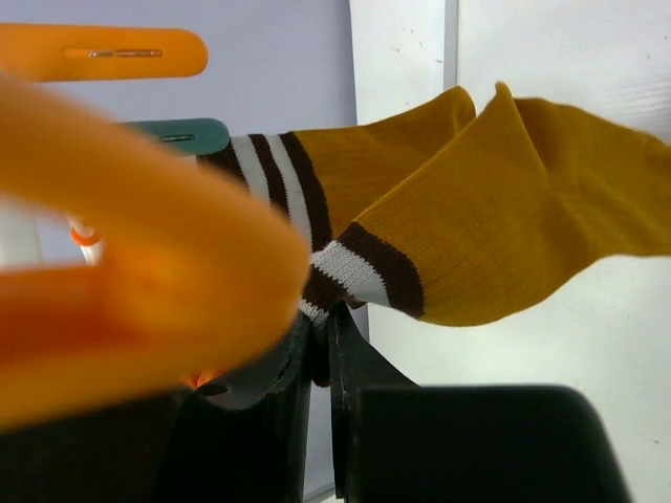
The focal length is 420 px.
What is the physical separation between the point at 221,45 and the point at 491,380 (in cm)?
61.1

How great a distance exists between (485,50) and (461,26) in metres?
0.049

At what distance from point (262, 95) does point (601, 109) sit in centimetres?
48.8

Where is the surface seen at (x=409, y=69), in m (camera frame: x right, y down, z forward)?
(0.097, -0.250, 0.556)

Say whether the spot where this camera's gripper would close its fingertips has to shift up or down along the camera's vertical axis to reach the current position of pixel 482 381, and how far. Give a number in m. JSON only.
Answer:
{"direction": "down", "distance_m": 0.147}

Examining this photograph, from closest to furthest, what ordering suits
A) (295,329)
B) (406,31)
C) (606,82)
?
(295,329) < (606,82) < (406,31)

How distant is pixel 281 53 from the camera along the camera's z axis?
2.153 feet

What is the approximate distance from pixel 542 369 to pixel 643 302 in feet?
0.461

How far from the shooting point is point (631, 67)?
1.026 ft

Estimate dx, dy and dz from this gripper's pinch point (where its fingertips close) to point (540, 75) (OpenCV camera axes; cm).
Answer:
(19.4, -18.6, 23.3)

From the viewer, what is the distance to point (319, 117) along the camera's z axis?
0.708m

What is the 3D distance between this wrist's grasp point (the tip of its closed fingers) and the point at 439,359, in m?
0.516

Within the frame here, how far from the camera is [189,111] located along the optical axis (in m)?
0.625

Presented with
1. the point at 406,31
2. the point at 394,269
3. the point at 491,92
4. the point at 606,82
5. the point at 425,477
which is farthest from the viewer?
the point at 406,31

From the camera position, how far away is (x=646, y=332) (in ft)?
1.109

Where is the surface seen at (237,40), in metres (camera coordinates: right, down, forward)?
(-0.153, -0.327, 0.626)

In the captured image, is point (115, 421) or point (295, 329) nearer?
point (115, 421)

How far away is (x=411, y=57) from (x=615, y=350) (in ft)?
1.378

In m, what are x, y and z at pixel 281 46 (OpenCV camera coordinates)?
(-0.089, -0.331, 0.653)

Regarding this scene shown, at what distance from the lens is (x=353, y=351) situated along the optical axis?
9.5 centimetres

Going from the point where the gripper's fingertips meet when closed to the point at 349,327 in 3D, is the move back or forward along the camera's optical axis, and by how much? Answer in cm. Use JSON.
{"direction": "back", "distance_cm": 3.6}

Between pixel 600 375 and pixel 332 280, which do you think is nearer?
pixel 332 280

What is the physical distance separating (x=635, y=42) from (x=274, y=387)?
0.379m

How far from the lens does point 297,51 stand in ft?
2.183

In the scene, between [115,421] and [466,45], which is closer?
[115,421]

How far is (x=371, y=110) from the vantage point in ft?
2.181

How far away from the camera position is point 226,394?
68 mm
